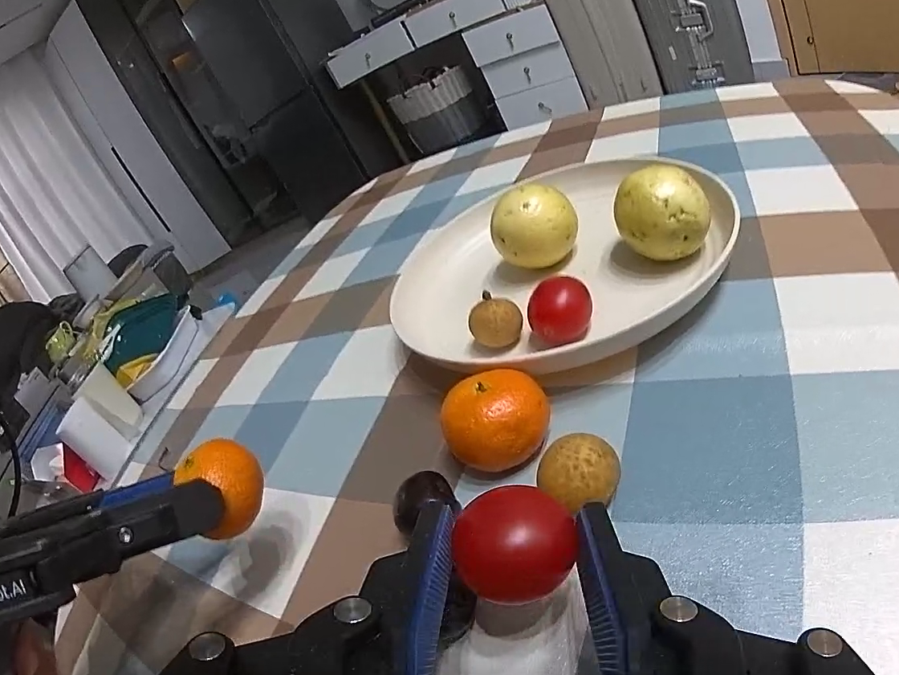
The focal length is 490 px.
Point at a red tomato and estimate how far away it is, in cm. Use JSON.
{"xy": [515, 542], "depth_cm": 11.1}
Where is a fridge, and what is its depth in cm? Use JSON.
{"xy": [265, 83], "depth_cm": 185.0}
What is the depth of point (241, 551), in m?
0.221
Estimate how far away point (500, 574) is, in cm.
11.2
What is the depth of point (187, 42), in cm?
177.7
